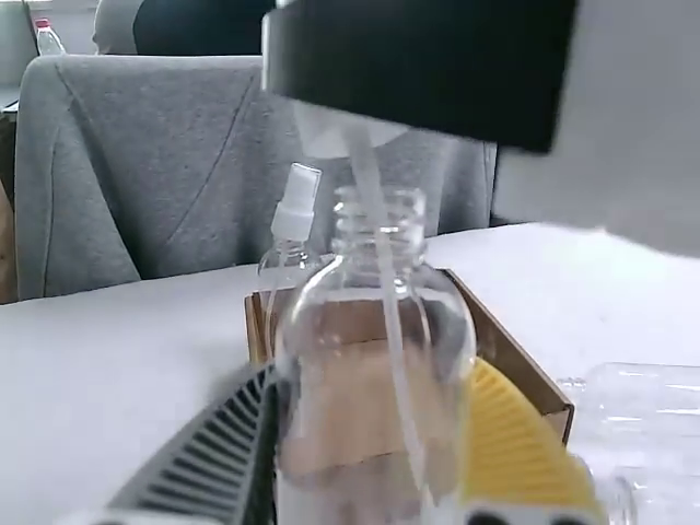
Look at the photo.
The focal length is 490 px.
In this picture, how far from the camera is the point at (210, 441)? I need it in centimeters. approx. 9.1 cm
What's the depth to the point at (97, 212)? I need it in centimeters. approx. 42.0 cm
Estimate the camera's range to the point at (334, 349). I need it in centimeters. approx. 9.3 cm
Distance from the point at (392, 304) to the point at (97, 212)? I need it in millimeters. approx. 398 mm
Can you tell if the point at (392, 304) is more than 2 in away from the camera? yes
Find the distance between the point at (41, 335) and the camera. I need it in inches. approx. 15.5 in
